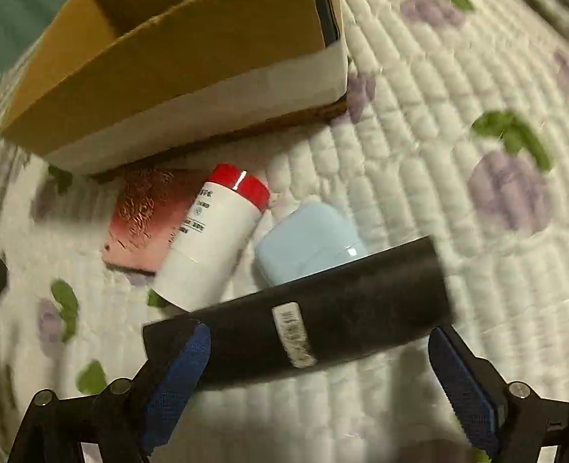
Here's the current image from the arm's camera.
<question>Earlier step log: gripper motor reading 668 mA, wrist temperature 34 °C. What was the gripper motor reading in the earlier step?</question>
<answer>668 mA</answer>
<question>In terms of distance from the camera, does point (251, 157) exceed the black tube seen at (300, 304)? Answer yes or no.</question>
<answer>yes</answer>
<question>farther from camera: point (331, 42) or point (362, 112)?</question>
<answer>point (362, 112)</answer>
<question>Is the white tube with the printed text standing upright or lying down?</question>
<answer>lying down</answer>
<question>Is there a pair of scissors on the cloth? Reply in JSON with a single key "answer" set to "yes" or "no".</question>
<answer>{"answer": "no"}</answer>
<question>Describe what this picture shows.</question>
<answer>A gripper's two fingers reach toward a black tube-like item lying on a white quilted cloth with purple flowers, beside a white tube with a red end, a pale-blue rounded item, a flat pinkish item and an open box.</answer>
